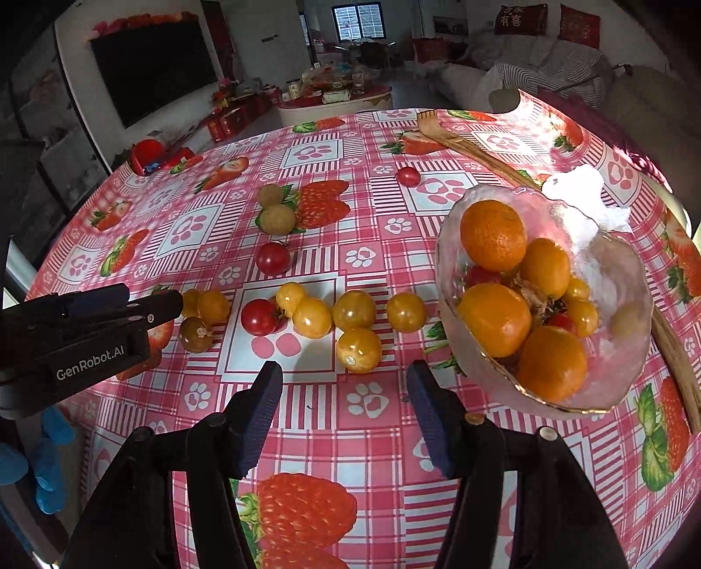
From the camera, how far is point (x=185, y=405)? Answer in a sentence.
It's roughly 13.2 centimetres from the lens.
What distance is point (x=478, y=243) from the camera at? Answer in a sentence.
That's 11.1 centimetres.
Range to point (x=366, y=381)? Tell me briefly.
Estimated at 12.8 centimetres.
